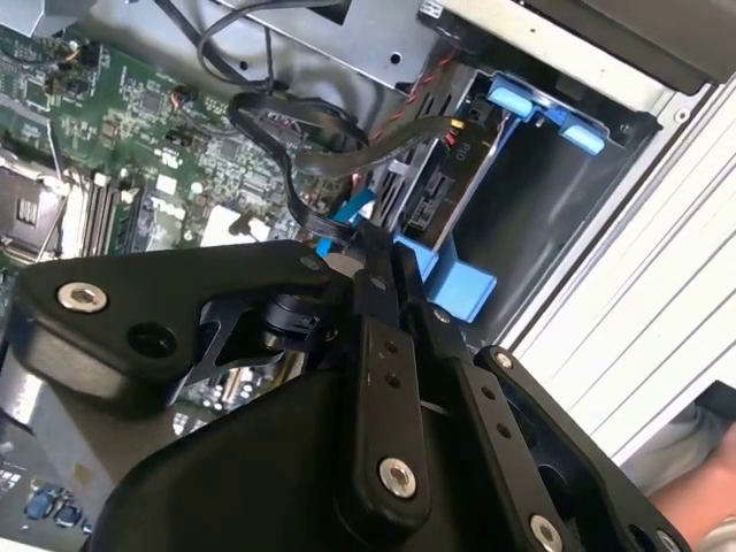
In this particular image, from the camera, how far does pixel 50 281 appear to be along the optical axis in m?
0.070

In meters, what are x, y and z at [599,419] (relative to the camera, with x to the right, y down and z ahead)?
(0.227, 0.142, 0.440)

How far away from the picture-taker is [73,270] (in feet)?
0.242

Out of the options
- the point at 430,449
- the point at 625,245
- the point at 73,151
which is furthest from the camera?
the point at 625,245

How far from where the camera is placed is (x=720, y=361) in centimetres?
40.6

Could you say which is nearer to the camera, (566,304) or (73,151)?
(73,151)

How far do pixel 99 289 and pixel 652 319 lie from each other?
1.393 feet

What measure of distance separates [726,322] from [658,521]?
391 mm

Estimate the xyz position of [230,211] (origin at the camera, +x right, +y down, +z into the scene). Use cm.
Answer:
(-10.2, -4.7, 34.3)

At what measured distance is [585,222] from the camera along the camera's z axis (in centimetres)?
18.5

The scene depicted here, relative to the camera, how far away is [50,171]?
13.04 inches

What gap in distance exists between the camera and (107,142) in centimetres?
32.7

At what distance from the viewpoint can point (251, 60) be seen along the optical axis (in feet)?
1.009

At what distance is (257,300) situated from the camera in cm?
10.0

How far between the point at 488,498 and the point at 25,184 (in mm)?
401

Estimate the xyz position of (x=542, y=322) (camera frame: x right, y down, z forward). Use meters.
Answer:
(0.153, 0.042, 0.395)

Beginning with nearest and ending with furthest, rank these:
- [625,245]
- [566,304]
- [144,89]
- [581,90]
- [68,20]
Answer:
1. [581,90]
2. [68,20]
3. [144,89]
4. [625,245]
5. [566,304]

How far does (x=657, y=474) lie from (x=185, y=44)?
76.1 cm

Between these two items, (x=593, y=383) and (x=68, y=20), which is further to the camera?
(x=593, y=383)

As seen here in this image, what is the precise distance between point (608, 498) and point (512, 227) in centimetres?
18.5

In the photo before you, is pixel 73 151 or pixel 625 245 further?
pixel 625 245

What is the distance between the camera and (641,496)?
8.9 cm

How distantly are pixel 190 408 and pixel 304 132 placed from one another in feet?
0.930
